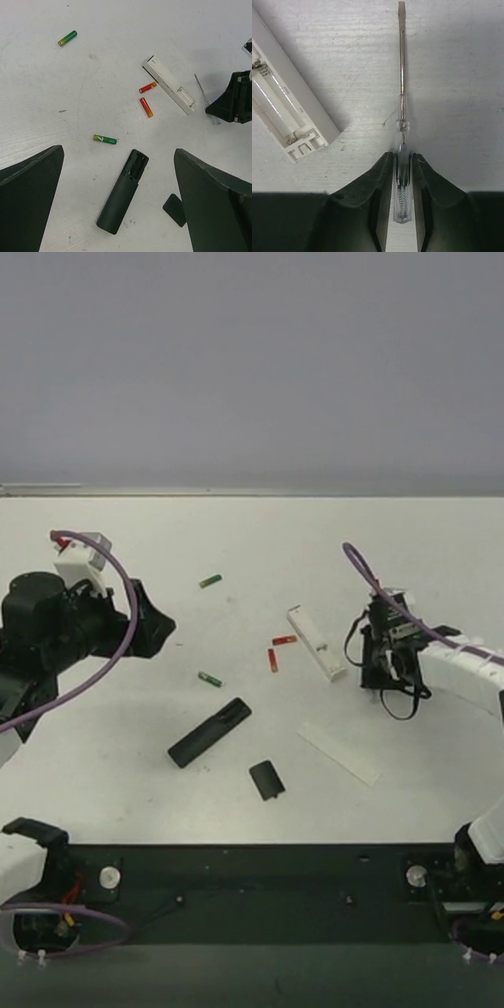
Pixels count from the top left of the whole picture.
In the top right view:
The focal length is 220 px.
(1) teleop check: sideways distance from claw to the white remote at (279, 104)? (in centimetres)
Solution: left by 7.4
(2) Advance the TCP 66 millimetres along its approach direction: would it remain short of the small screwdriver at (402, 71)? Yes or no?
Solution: no
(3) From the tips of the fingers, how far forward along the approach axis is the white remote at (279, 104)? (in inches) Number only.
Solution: 0.5
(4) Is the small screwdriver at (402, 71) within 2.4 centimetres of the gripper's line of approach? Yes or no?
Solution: no
